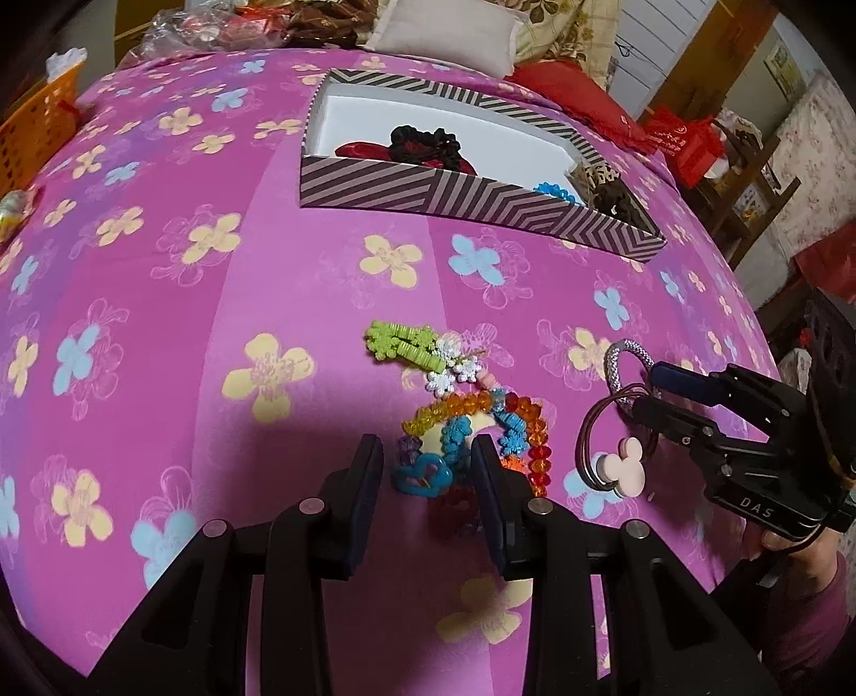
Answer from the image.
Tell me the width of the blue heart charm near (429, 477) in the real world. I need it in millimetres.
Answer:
21
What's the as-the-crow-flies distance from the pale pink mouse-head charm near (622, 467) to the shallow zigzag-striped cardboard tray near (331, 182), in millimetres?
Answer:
227
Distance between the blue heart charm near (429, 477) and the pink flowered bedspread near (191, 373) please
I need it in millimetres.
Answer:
111
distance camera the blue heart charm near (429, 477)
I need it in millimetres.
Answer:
121
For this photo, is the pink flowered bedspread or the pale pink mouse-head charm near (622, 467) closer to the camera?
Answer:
pink flowered bedspread
